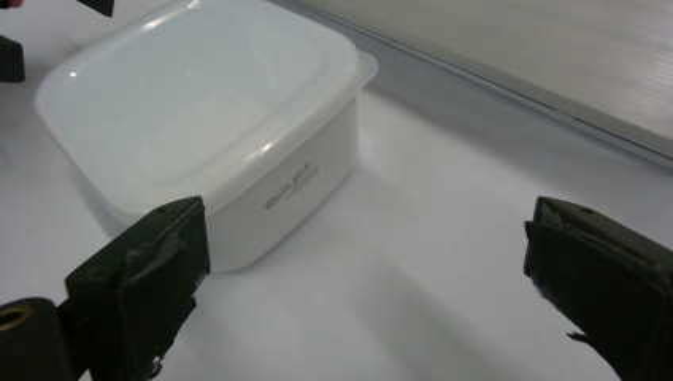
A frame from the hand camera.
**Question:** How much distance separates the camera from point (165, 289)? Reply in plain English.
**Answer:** 7.0 centimetres from the camera.

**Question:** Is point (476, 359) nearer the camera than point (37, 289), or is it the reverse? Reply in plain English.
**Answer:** Point (476, 359) is closer.

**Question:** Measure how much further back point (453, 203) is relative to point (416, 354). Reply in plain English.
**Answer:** I'd say 3.4 centimetres.

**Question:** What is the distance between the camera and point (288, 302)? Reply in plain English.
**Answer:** Somewhere near 15.3 centimetres.

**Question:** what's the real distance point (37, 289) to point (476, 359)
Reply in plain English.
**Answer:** I'd say 20.8 centimetres.

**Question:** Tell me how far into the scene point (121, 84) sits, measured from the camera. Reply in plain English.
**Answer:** The camera is 15.2 centimetres from point (121, 84).

